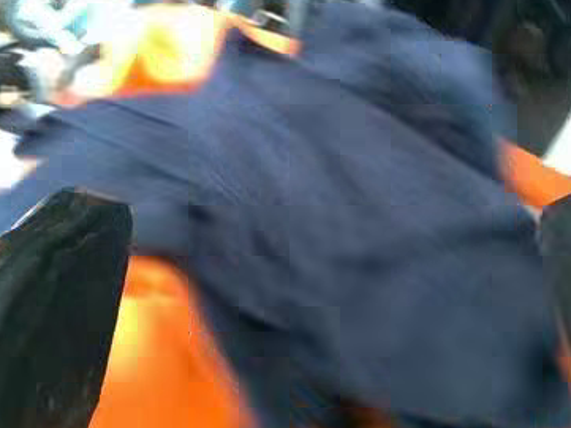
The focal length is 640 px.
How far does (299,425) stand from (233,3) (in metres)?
1.269

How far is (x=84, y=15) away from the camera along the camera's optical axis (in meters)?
1.248

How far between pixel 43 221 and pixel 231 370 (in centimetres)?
10.7

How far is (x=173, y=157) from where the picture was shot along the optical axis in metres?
0.217

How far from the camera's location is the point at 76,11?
124.5 cm

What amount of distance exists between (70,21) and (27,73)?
0.139 metres

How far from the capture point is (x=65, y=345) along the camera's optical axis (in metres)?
0.077

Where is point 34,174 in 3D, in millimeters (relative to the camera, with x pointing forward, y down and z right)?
(211, -13, -82)

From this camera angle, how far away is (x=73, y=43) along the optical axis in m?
1.239

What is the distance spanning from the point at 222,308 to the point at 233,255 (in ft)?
0.055

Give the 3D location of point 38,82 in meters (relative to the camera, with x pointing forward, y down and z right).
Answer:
(1.234, -0.256, -0.477)

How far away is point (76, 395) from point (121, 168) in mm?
137

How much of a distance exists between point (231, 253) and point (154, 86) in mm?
185

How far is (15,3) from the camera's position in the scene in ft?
4.108

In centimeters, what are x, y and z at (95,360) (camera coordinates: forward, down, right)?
(9.1, 2.0, -2.6)

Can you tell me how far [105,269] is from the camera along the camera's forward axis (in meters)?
0.093

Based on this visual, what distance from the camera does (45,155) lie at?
221mm

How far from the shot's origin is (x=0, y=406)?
0.208ft
